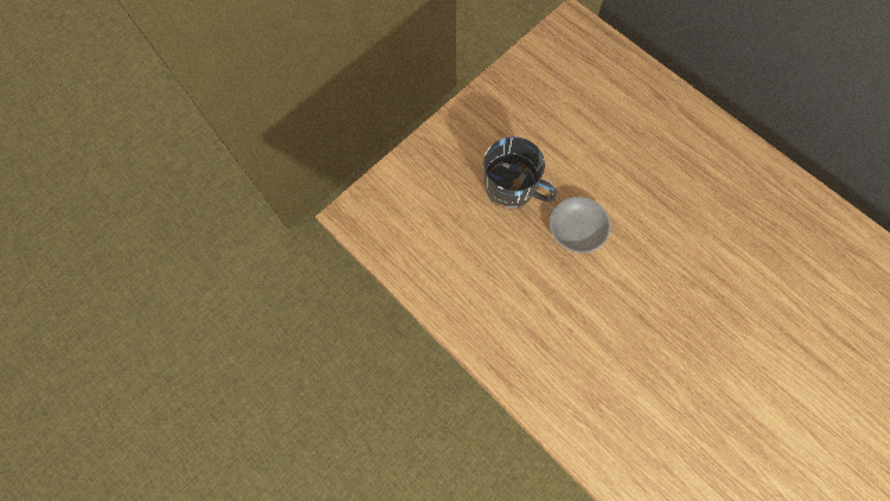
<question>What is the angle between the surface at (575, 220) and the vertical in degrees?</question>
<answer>88°</answer>
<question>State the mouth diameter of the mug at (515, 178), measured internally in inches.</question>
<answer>3.5 inches</answer>
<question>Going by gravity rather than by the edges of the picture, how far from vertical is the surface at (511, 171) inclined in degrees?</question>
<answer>89°</answer>
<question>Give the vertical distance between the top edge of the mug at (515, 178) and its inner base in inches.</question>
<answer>2.8 inches</answer>
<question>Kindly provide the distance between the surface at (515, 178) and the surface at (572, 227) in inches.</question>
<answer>4.7 inches</answer>
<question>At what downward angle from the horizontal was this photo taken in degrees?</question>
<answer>71°</answer>
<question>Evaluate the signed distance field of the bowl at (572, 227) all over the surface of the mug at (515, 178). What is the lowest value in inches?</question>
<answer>0.5 inches</answer>
